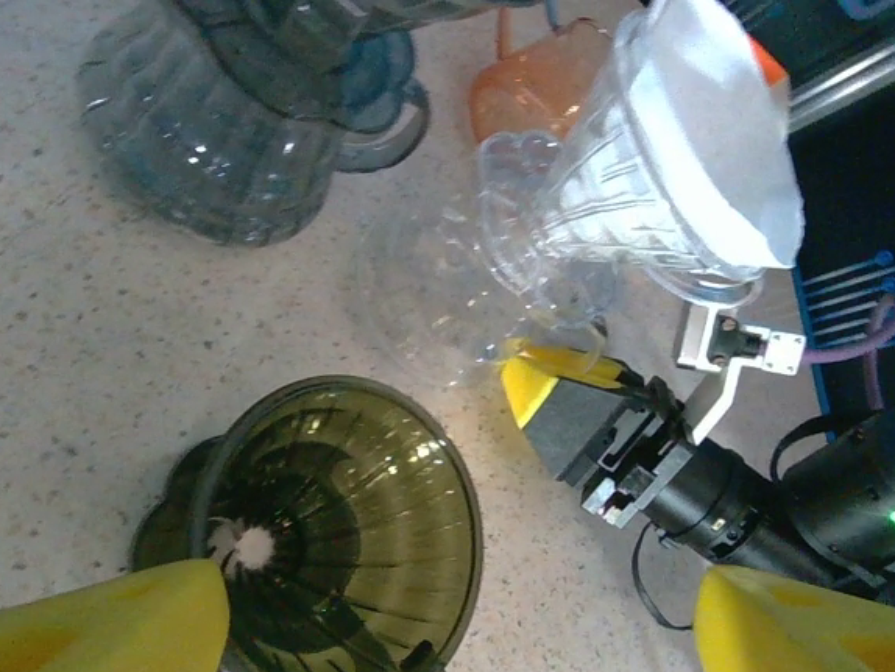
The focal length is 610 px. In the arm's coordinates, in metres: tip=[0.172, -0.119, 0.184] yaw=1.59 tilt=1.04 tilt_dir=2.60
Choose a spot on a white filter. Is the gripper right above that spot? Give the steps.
White filter: pixel (716, 131)
Spot straight below the gripper: (136, 589)
Error right in the picture ≈ 0.109 m
Error up in the picture ≈ 0.148 m
Picture right, in the arm's axes = (cos(yaw), sin(yaw)) = (cos(1.59), sin(1.59)) = (-0.019, 1.000)
Picture up, in the arm's axes = (-sin(yaw), cos(yaw)) = (-1.000, -0.019)
Move = error right × picture right + error up × picture up = 0.109 × (-0.019, 1.000) + 0.148 × (-1.000, -0.019) = (-0.150, 0.106) m
New position = tip + move = (0.172, -0.119) + (-0.150, 0.106) = (0.022, -0.013) m
Length of the move = √((-0.150)² + 0.106²) = 0.184 m
Lined up (within 0.02 m)? 0.184 ≥ 0.02, so no
